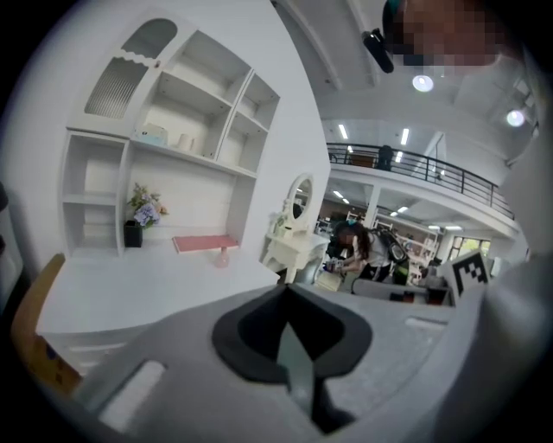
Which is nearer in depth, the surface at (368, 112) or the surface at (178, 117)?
the surface at (178, 117)
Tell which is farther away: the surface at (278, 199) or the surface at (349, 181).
the surface at (349, 181)
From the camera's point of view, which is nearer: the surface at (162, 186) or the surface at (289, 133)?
the surface at (162, 186)
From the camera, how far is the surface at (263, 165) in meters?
1.11 m
